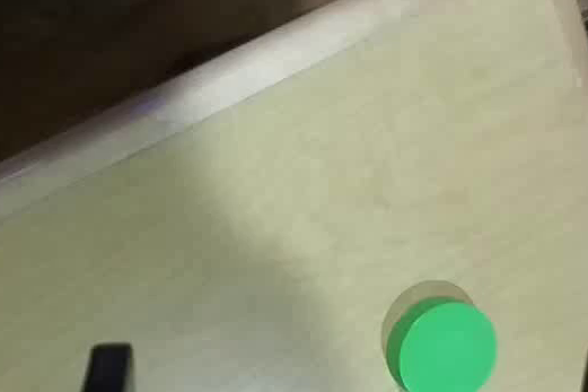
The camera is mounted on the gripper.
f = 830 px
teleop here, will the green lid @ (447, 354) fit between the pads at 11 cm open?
yes

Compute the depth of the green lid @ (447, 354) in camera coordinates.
531 mm

